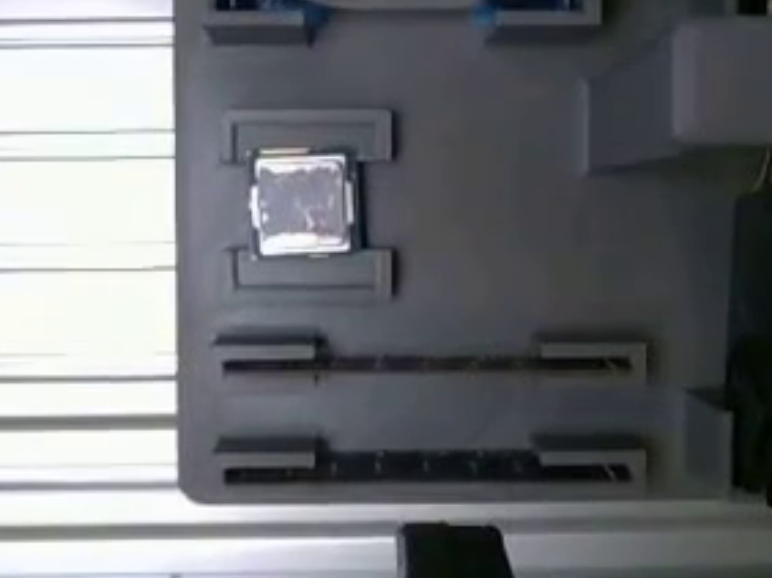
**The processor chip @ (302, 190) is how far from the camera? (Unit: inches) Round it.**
14

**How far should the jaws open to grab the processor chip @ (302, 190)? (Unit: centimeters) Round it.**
3

